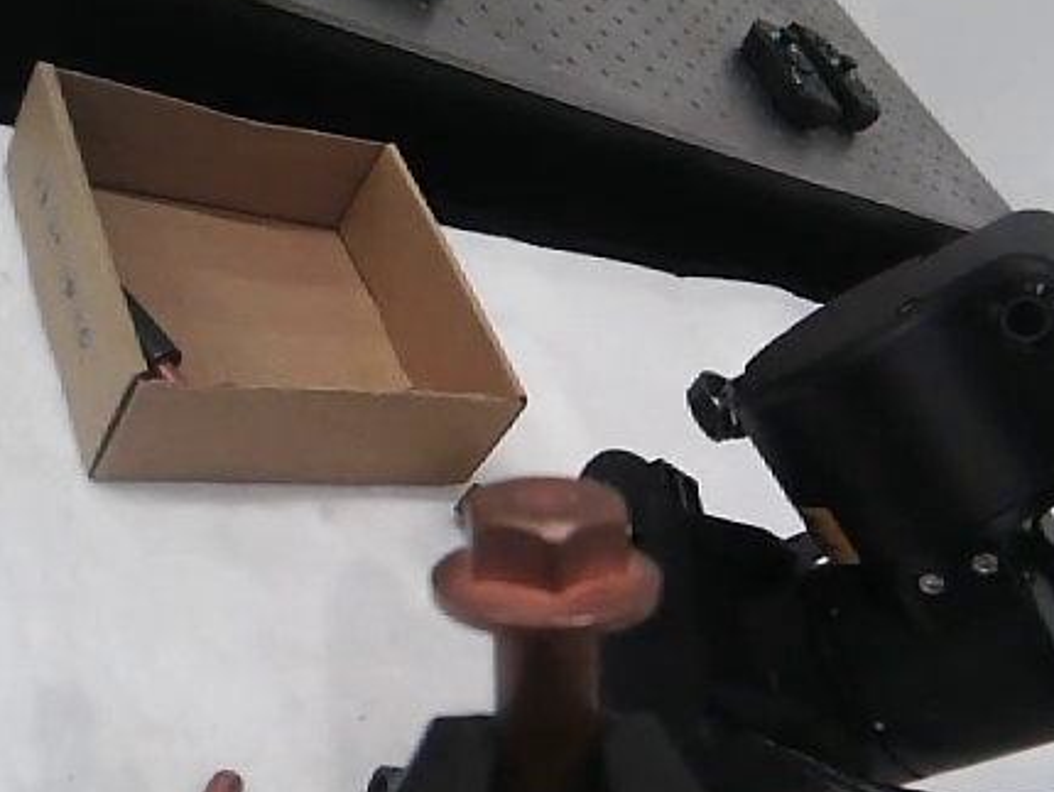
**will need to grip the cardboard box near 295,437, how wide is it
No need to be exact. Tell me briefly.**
The width of the cardboard box near 295,437 is 158 mm.

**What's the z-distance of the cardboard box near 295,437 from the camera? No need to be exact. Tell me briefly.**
The distance between the lens and the cardboard box near 295,437 is 409 mm.

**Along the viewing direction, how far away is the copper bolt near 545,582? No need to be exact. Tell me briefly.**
The distance between the lens and the copper bolt near 545,582 is 100 mm.

